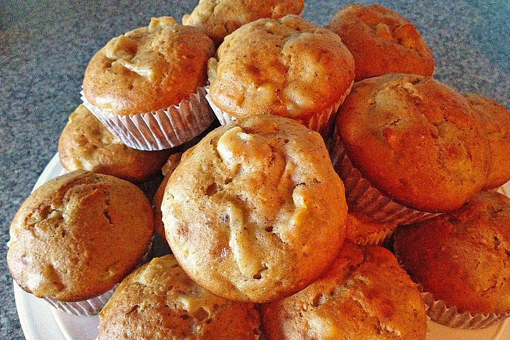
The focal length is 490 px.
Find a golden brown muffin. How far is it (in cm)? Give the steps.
Pixel: (255, 209)
Opposite edges: (206, 288), (305, 127)
Apparent size = sqrt((305 - 206)**2 + (288 - 127)**2) = 189 px
Actual size ~ 7.2 cm
Distance from the camera = focal length * actual size / apparent size = 490 * 7.2 / 189 = 18.7 cm
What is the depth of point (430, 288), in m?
0.225
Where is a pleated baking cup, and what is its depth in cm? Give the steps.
Pixel: (309, 122)
Opposite edges: (213, 111), (335, 117)
Apparent size = sqrt((335 - 213)**2 + (117 - 111)**2) = 122 px
Actual size ~ 5.8 cm
Distance from the camera = focal length * actual size / apparent size = 490 * 5.8 / 122 = 23.3 cm
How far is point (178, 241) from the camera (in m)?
0.190
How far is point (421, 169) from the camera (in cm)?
21.2
